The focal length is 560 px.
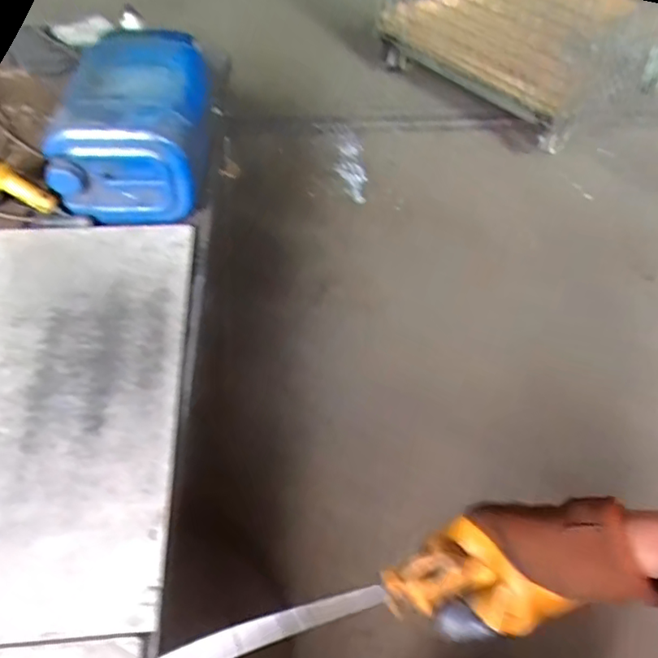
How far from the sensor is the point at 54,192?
1.190 metres

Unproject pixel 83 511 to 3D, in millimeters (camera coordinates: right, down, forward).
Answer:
(-360, 267, 820)

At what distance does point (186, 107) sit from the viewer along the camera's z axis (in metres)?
1.110

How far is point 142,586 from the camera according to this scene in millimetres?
764

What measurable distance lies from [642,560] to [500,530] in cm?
8.1

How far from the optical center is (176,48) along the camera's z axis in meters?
1.176

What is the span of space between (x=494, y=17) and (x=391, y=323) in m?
0.910

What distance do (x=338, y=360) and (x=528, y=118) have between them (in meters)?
1.214

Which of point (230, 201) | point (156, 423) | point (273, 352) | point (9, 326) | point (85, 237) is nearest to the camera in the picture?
point (156, 423)

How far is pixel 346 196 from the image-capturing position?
1.988m

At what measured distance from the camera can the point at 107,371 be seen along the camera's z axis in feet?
3.184

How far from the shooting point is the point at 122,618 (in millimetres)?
737

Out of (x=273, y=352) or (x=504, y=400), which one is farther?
(x=504, y=400)

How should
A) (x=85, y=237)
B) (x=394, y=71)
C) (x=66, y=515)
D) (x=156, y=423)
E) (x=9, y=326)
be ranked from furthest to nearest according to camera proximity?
(x=394, y=71) → (x=85, y=237) → (x=9, y=326) → (x=156, y=423) → (x=66, y=515)

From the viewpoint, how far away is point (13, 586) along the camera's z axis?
0.748 meters

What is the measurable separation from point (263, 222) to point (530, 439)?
1161 mm

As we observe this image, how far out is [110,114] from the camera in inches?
42.15

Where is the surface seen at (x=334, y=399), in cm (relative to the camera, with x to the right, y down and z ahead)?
(1.4, 18.3, 145.8)

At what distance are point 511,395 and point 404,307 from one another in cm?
49.1

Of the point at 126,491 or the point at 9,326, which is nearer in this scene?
the point at 126,491

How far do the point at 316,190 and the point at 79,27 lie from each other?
871 mm

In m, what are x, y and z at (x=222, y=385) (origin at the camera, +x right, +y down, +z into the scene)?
(-0.256, 0.135, 1.342)

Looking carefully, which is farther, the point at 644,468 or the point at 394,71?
the point at 394,71
